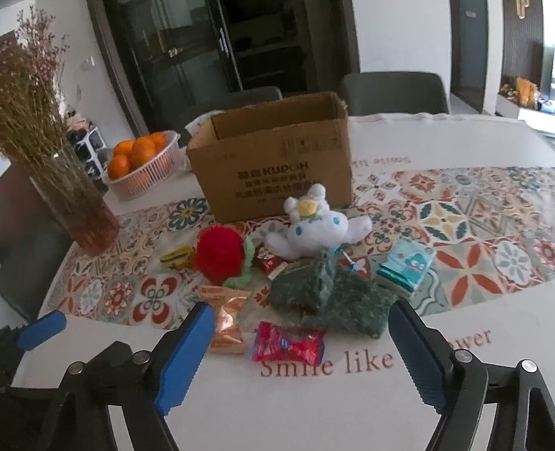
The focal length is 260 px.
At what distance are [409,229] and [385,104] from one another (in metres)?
0.518

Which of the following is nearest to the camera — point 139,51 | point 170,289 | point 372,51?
point 170,289

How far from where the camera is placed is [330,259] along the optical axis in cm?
29.5

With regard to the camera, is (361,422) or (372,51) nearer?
(361,422)

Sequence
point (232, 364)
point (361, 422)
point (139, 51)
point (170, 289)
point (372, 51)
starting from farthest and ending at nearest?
point (139, 51) > point (372, 51) > point (170, 289) > point (232, 364) > point (361, 422)

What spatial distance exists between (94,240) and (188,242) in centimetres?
26.1

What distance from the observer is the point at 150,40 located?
1.218 metres

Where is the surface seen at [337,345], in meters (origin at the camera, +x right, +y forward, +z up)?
(0.065, 0.259, -0.134)

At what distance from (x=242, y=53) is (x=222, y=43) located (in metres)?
1.778

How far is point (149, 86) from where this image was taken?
1453mm

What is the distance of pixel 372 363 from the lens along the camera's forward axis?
0.766 ft

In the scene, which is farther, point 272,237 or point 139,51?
point 139,51

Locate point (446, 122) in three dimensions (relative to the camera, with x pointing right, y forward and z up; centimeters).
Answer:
(47.0, 56.9, 30.0)

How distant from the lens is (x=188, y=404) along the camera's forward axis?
0.784 ft

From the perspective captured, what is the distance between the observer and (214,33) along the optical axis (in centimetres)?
121.5

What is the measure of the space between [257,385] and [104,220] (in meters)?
0.485

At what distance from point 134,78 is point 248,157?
1715mm

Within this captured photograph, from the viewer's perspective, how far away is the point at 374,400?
20.4 cm

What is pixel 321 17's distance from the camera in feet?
3.928

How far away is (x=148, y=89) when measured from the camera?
1.467m

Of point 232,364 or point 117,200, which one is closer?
point 232,364

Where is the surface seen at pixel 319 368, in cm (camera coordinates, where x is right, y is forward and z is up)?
(4.3, 24.5, -15.5)

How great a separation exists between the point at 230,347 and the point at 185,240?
23.3cm
